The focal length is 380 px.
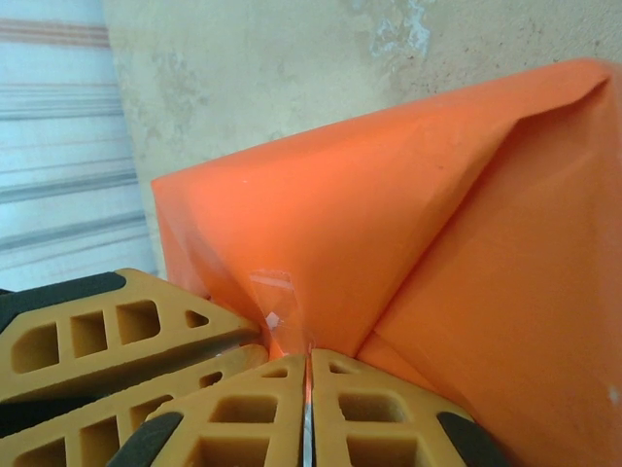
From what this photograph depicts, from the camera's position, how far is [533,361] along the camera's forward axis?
5.9cm

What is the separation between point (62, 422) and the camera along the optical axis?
3.32 inches

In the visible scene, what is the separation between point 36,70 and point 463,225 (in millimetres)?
693

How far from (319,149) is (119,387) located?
0.08 metres

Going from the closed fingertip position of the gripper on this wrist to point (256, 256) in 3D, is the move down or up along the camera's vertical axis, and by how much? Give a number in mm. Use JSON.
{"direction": "up", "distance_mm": 28}

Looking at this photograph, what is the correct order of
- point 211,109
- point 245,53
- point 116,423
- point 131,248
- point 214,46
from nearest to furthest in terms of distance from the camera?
1. point 116,423
2. point 245,53
3. point 214,46
4. point 211,109
5. point 131,248

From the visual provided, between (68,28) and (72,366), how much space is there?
2.178 ft

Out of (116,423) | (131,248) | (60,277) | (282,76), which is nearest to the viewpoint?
(116,423)

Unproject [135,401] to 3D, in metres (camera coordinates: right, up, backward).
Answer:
(-0.040, -0.040, -0.089)

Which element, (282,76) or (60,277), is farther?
(60,277)

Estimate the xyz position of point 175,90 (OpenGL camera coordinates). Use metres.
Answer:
(-0.158, 0.166, -0.451)

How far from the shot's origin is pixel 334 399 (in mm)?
69

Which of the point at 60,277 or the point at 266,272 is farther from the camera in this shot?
the point at 60,277

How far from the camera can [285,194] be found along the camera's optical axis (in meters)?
0.09

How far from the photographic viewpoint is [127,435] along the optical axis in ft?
0.28

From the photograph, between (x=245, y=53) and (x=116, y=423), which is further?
(x=245, y=53)

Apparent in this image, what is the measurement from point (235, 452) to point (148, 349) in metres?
0.04

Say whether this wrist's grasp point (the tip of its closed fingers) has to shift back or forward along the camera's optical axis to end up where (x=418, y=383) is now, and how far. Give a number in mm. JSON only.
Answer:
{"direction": "back", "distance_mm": 19}

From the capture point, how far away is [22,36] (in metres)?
0.54

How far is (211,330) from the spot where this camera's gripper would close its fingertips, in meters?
0.03

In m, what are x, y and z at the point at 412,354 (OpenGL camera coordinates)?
(0.020, -0.024, -0.073)

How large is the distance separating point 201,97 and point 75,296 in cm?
35.2

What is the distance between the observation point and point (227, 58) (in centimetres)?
35.5

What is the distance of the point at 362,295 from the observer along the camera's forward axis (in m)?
0.08

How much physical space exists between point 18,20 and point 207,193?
642 millimetres

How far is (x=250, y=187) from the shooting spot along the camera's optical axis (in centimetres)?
9.3

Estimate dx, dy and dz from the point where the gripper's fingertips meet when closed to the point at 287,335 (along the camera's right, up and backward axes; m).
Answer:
(-0.006, 0.008, -0.002)
